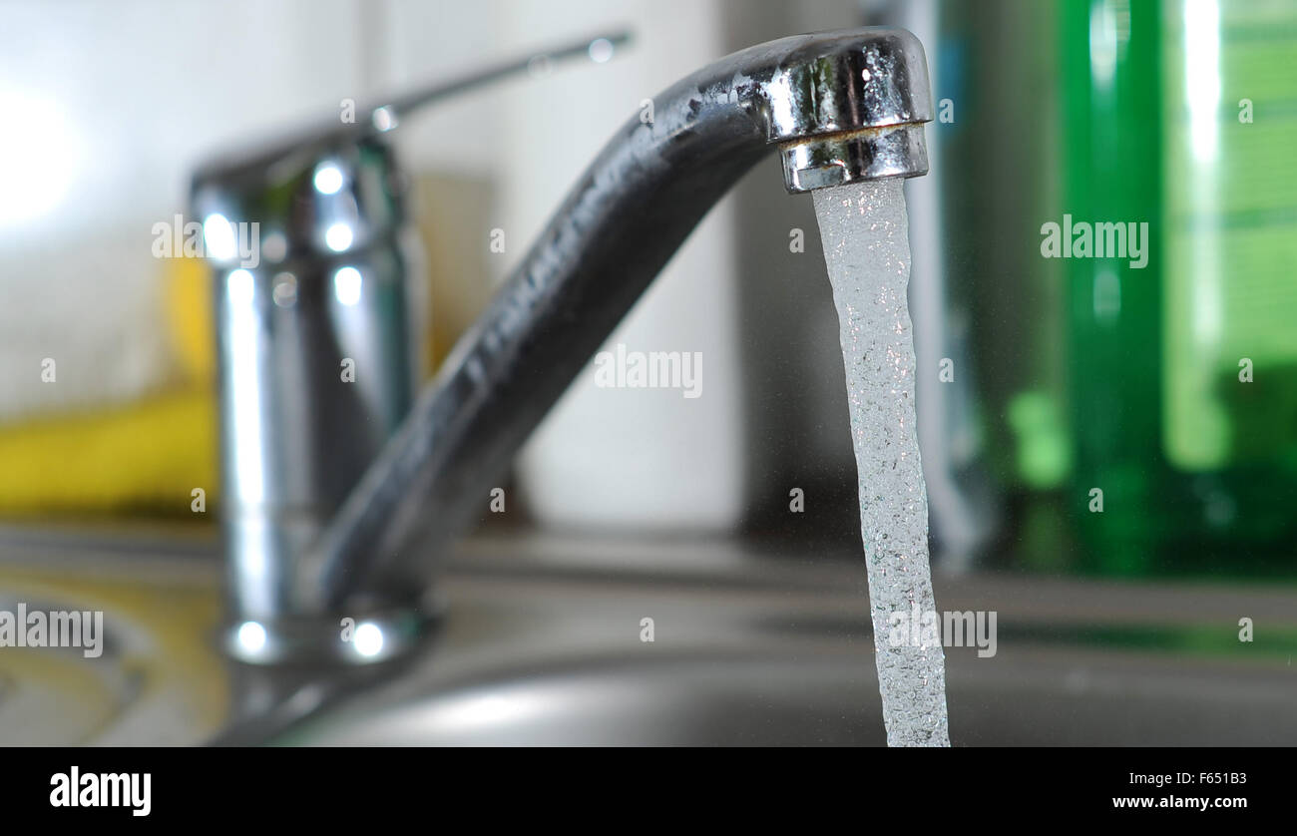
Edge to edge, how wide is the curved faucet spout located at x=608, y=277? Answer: Something like 2.2 cm.
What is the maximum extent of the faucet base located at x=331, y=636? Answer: Roughly 5.0 cm at its longest.
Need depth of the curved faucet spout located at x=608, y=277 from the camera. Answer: Roughly 35.2 cm from the viewpoint.
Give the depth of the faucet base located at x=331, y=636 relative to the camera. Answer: Maybe 42.3 cm.
